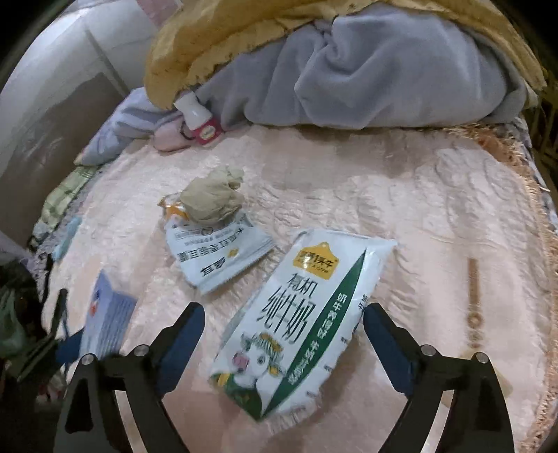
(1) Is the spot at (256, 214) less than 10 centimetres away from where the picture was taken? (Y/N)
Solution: N.
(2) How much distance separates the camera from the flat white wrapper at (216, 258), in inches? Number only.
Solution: 7.0
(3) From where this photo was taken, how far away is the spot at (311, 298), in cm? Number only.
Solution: 11.2
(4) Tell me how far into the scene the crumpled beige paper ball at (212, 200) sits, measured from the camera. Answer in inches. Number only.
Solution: 7.2
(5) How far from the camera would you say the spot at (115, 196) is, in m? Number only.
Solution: 0.405
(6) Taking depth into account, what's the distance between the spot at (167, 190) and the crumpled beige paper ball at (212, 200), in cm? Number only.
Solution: 18.4
